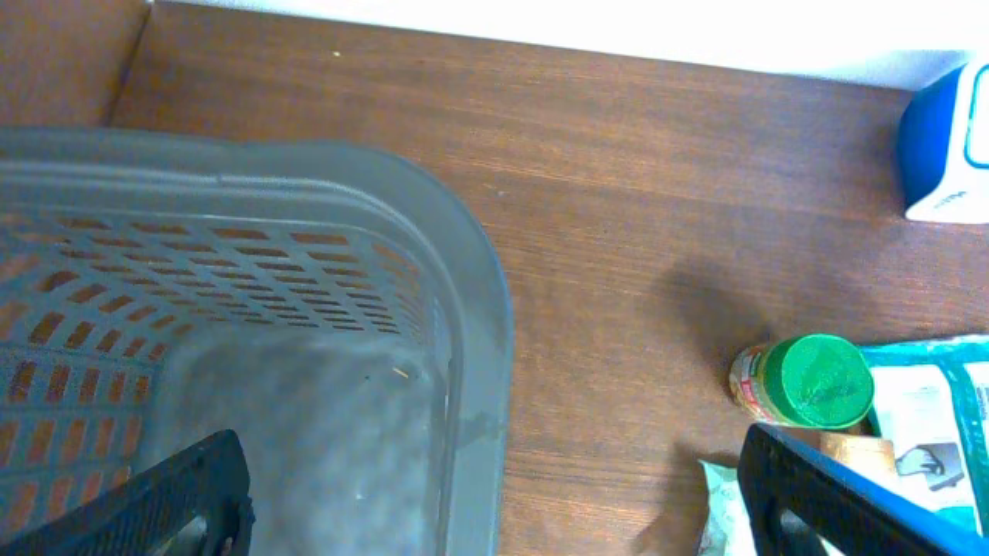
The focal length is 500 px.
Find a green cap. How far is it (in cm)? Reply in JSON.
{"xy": [819, 377], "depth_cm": 35.3}
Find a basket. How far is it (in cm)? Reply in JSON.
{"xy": [255, 291], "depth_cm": 30.6}
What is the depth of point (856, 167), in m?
0.487
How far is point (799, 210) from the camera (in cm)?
47.6
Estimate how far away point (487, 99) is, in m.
0.503
